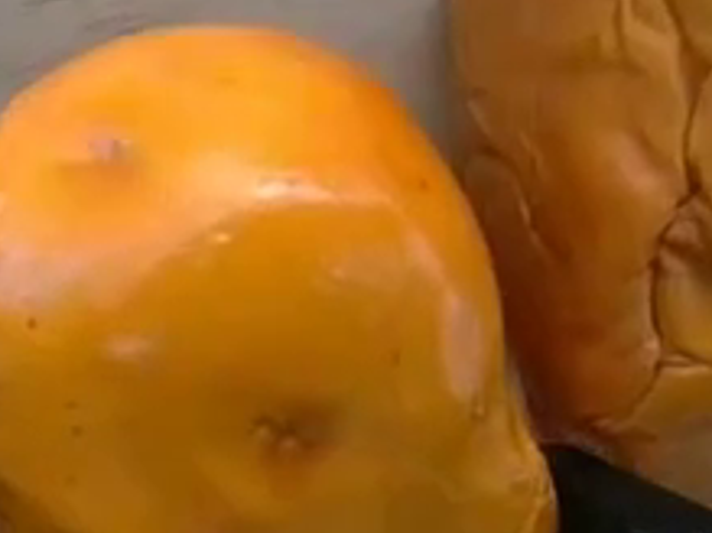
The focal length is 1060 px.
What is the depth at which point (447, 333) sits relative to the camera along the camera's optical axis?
7.9cm

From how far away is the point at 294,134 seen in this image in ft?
0.250

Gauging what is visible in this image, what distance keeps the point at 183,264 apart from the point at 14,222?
0.55 inches

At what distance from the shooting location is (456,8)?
96 mm

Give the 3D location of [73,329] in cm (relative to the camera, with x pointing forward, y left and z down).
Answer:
(7.3, 2.0, 0.4)

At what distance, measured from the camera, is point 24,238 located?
74 mm

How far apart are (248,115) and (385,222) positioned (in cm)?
1.2

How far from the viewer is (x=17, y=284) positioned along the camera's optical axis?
0.242 ft

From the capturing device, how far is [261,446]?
77 millimetres

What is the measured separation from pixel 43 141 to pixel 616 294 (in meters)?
0.048

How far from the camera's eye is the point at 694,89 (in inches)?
3.38

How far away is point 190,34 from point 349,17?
0.079 feet

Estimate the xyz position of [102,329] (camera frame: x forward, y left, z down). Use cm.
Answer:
(7.2, 1.8, 0.4)

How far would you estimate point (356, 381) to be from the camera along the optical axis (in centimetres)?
7.7

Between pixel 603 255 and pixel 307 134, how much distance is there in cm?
2.8

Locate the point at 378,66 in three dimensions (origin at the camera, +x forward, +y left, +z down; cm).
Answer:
(10.5, -0.2, -1.9)

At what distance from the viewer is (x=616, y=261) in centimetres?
9.1
